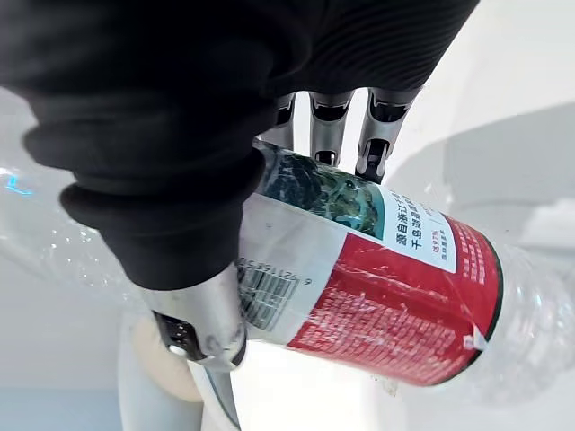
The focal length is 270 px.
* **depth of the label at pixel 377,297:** 0.084m
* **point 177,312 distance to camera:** 0.071m
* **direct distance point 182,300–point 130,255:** 0.017m
